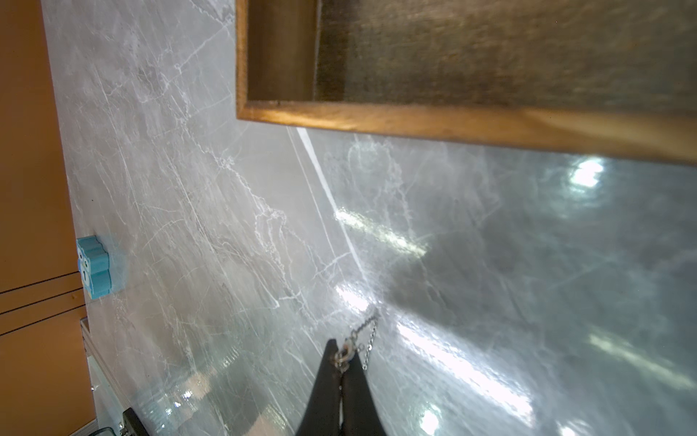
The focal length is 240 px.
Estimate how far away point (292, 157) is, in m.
0.13
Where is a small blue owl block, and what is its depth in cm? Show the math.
Position in the image: (93, 258)
Opposite edges: (91, 236), (97, 297)
Span in pixels = sqrt((97 - 91)^2 + (297 - 236)^2) = 61 px
Physical span ≈ 7.8 cm
Depth = focal length * physical span / span in pixels = 240 * 7.8 / 61 = 30.7 cm
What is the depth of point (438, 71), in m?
0.08
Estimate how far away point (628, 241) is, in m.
0.07
